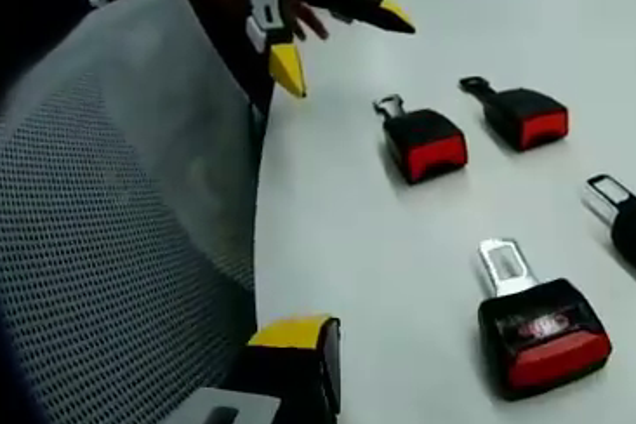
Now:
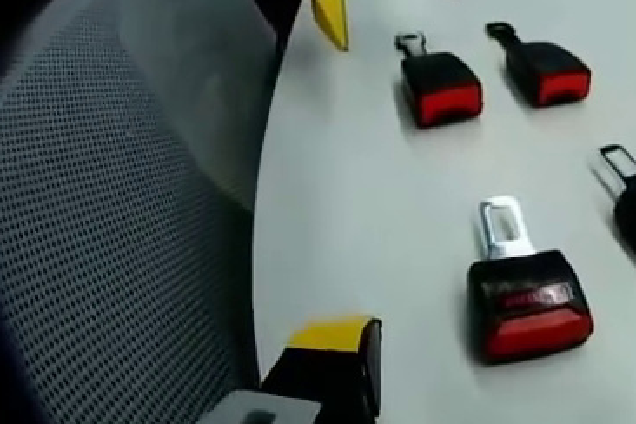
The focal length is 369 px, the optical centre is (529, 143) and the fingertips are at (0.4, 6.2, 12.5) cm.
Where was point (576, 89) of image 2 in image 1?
[555, 128]
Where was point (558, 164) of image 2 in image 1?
[549, 201]
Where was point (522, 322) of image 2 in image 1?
[539, 350]
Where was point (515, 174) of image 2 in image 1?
[508, 216]
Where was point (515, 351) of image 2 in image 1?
[537, 381]
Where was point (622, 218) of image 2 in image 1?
[620, 241]
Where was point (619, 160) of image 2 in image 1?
[608, 188]
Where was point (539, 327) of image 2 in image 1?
[558, 353]
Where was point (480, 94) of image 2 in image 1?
[464, 144]
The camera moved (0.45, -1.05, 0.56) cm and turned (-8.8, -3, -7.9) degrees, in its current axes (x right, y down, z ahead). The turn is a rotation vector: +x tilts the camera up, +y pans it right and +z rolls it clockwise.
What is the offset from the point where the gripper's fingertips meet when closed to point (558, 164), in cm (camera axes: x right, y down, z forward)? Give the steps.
Same point in image 1: (549, 201)
Lens distortion: small
With the camera's turn undone = (549, 201) rotated by (8.8, 3, 7.9) degrees = (564, 148)
Shift in y = 148 - 164 = -16 px
Pixels from centre = 148 - 143 = 5 px
Depth = (focal length * move down - pixels from centre * move ahead) / shift = (369 * (-1.05) - 5 * 0.56) / (-16) = (-387.45 - 2.8) / (-16) = -390.25 / (-16) = 24.4 cm
Right of the camera = (x - centre x) * depth / focal length = (558 - 529) * 24.4 / 369 = 1.9 cm
Down from the camera = (y - centre y) * depth / focal length = (164 - 143) * 24.4 / 369 = 1.4 cm
Offset = (right, down, depth) - fingertips = (1.9, 1.4, 24.4) - (0.4, 6.2, 12.5) = (1.5, -4.8, 11.9) cm
Between the fingers? no
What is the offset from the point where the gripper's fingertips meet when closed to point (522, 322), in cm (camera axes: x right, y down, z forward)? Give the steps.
Same point in image 1: (539, 350)
Lens distortion: too large to triangulate
Estimated depth: about 13.9 cm
Right of the camera: about -0.3 cm
Down from the camera: about 7.3 cm
Offset = (right, down, depth) - fingertips = (-0.3, 7.3, 13.9) - (0.4, 6.2, 12.5) = (-0.7, 1.1, 1.4) cm
Between the fingers? maybe
